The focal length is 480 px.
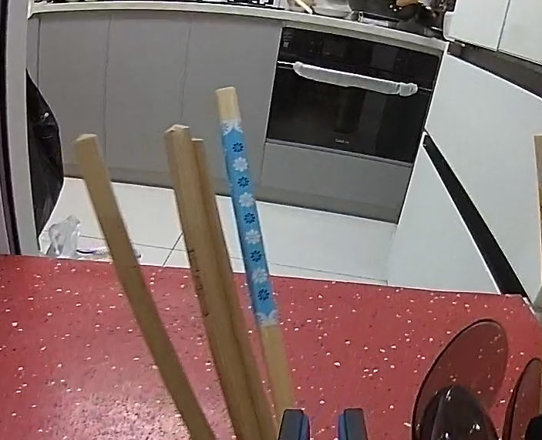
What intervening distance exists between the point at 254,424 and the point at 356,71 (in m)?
1.737

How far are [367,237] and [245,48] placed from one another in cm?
86.6

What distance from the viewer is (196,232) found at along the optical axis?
132mm

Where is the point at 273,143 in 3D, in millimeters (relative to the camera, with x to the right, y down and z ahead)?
(6, -303, 1872)

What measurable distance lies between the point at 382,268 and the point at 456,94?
29.71 inches

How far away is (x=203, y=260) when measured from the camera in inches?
5.18

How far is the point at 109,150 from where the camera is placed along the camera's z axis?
1965 millimetres

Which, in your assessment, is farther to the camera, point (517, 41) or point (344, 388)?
point (517, 41)

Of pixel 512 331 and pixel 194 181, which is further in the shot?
pixel 512 331

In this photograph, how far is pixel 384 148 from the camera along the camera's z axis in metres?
1.830

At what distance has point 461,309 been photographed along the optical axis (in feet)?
1.497

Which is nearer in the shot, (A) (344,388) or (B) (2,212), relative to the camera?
(A) (344,388)

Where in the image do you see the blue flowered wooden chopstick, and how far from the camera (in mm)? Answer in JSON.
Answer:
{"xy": [247, 214], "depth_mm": 150}

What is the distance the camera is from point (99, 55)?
5.861 ft

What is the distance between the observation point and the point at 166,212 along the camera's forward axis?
1820 mm

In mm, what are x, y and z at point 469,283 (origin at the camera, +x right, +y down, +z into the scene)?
(335, 101, 749)

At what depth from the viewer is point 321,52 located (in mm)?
1706

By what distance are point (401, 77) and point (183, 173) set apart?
1743mm
